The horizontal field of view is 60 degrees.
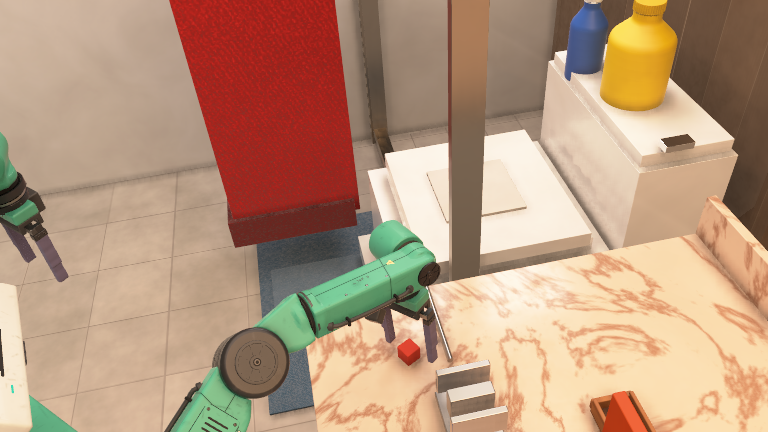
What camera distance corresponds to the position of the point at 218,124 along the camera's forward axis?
2.129m

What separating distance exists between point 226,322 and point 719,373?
177.5cm

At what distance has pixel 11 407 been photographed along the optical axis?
2.153 feet

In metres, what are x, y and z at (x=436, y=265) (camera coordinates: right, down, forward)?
(0.077, 0.073, 0.978)

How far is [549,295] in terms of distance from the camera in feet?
4.233

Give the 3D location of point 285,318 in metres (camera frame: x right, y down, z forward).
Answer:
(-0.130, 0.136, 0.880)

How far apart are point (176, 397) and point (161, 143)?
1.315 m

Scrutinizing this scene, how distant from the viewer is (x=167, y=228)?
114.10 inches

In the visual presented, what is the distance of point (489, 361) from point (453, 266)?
0.640 m

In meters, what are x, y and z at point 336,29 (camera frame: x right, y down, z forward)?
(-0.143, -0.561, 2.000)

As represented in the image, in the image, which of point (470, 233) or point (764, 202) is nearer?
point (470, 233)

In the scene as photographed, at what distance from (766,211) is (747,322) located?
799 mm

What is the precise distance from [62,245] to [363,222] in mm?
1301

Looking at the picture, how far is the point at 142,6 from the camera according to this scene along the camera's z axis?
8.766ft

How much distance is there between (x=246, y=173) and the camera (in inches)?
89.44

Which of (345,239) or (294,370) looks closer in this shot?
(294,370)

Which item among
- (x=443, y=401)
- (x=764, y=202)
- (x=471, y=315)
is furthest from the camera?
(x=764, y=202)

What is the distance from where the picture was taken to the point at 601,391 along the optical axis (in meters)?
1.124

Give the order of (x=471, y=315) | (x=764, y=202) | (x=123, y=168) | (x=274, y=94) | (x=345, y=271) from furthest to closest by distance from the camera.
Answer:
(x=123, y=168) > (x=345, y=271) > (x=274, y=94) > (x=764, y=202) > (x=471, y=315)

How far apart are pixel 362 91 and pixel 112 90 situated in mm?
1101

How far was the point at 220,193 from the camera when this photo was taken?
3057 millimetres

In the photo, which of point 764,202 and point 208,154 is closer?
point 764,202

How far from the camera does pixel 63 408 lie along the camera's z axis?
2240mm
